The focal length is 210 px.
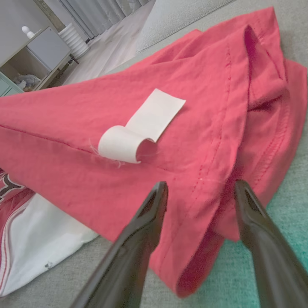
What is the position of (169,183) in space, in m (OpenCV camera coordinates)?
(0.009, 0.017, 0.120)

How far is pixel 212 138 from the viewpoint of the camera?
114 mm

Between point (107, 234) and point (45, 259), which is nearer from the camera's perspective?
point (107, 234)

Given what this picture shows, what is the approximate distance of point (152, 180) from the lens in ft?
0.419

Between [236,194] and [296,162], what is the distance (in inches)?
1.49

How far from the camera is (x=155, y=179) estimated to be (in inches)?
4.99

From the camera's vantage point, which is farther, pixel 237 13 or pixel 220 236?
pixel 237 13

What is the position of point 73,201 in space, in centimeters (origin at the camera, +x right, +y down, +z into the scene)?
(-5.2, 3.1, 14.9)

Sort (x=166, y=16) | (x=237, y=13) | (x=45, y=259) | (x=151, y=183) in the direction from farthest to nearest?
(x=166, y=16), (x=237, y=13), (x=45, y=259), (x=151, y=183)

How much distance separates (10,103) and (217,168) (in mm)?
182

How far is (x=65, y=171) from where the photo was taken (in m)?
0.158

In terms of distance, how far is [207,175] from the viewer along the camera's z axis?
4.04 inches

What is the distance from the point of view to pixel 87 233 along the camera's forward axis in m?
0.157

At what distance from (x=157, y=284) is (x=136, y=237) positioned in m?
0.047

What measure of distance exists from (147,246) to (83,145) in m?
0.092

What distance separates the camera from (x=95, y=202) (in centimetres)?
14.2

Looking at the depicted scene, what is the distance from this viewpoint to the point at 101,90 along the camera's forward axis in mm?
189

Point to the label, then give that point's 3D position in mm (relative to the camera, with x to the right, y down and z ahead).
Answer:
(137, 128), at (-10, -16, 143)
